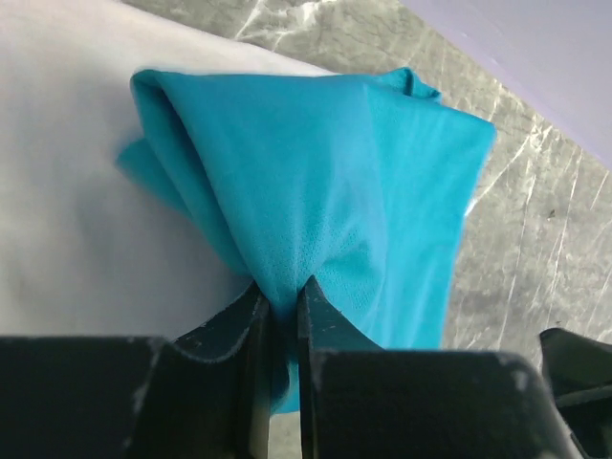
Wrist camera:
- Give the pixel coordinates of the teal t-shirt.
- (325, 163)
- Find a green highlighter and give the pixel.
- I can't see the green highlighter here.
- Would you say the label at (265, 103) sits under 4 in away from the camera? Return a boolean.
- I don't see any label in this image.
